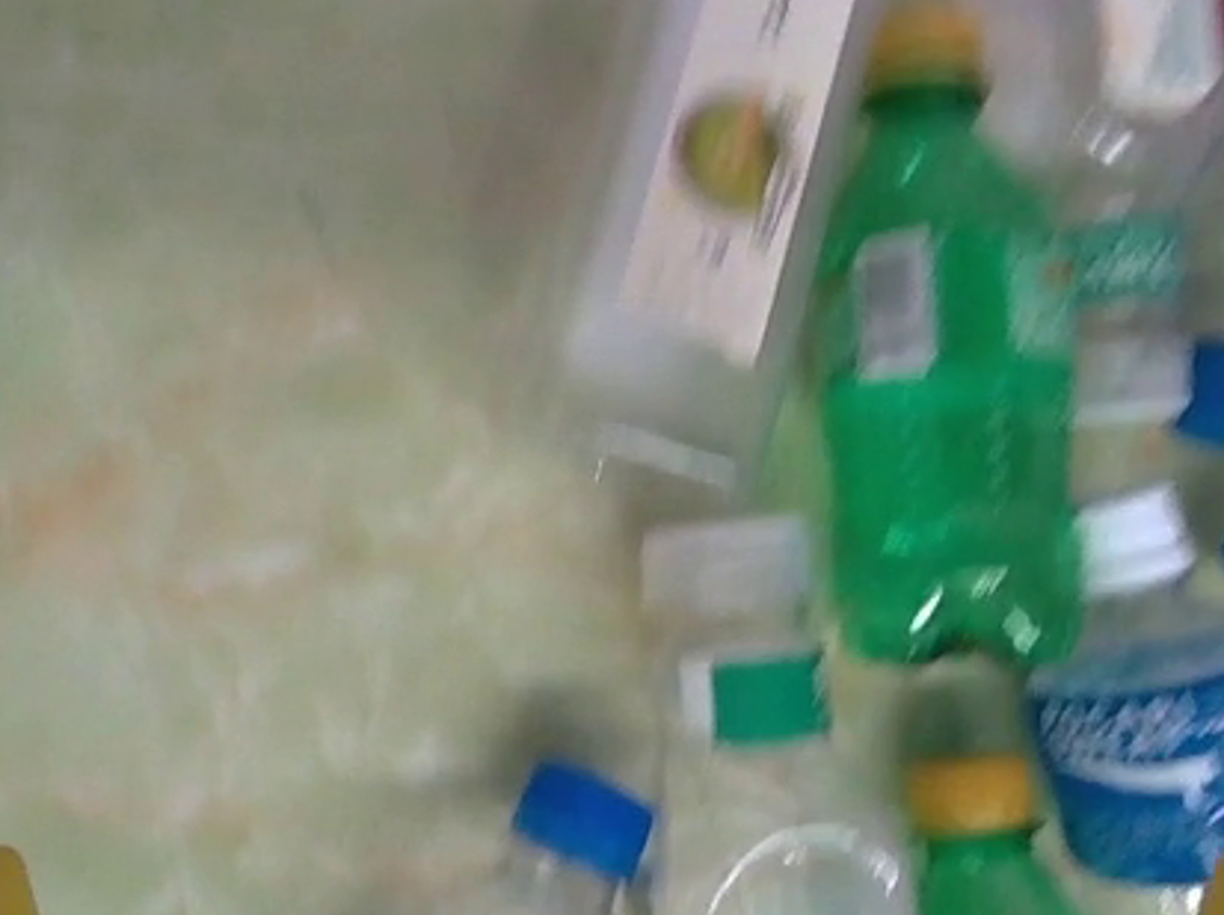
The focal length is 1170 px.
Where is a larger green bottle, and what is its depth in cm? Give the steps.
Location: (943, 282)
Opposite edges: (937, 9), (951, 649)
Size in pixels = sqrt((951 - 937)^2 + (649 - 9)^2) = 640 px
Physical size ≈ 15.6 cm
Distance = focal length * physical size / size in pixels = 1170 * 15.6 / 640 = 28.5 cm
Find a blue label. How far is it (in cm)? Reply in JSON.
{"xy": [1175, 777], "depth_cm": 26.3}
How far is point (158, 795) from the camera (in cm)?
26.5
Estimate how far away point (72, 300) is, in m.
0.272
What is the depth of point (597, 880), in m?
0.262
